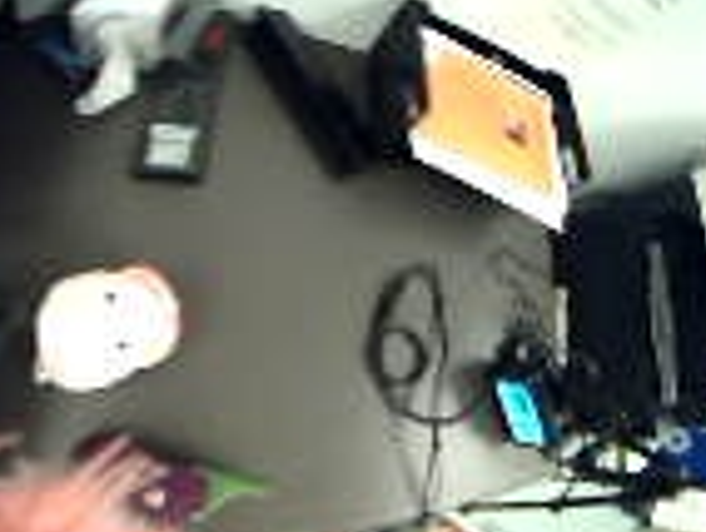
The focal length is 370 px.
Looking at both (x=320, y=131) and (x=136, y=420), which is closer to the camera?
(x=136, y=420)

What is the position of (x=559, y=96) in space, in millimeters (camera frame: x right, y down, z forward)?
(337, -305, 570)

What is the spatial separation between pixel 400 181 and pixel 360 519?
0.46 meters

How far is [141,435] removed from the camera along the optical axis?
351 millimetres

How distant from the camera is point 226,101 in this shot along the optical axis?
48.9 cm

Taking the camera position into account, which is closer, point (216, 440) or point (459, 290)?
point (216, 440)

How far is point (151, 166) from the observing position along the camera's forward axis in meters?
0.42

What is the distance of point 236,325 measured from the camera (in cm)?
41.7

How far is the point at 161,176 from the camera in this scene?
1.419ft

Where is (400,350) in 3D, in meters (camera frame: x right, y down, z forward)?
(0.060, 0.107, 0.468)

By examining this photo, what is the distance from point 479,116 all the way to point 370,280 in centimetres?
26.9

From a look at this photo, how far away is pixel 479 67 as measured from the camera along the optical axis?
1.727 ft

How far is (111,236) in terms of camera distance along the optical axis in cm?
40.2

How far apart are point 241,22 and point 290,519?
68.7 cm

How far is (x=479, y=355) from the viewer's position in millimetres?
509

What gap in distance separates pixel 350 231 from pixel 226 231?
0.15 m

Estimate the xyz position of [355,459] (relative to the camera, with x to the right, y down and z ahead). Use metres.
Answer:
(-0.001, 0.233, 0.415)

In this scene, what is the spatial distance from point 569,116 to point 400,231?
365 millimetres

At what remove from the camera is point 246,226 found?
45.3cm

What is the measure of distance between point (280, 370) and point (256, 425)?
6.9 centimetres
